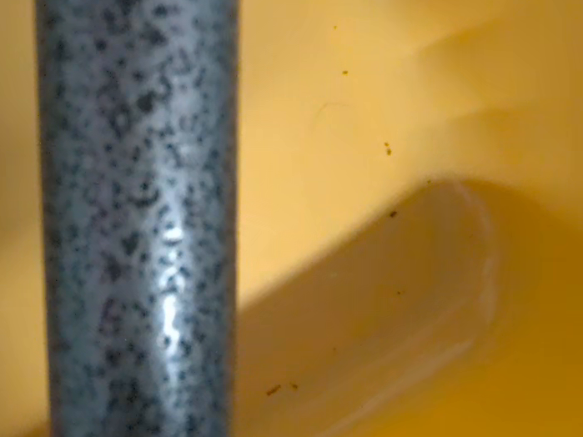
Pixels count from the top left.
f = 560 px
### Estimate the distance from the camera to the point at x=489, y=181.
About 194 mm.

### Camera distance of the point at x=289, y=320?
About 187 mm.

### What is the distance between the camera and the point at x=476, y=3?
About 165 mm.

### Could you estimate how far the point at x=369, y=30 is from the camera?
About 186 mm.

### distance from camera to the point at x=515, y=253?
About 197 mm.

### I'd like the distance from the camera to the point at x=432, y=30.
About 184 mm.

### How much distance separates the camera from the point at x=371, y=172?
About 190 mm.

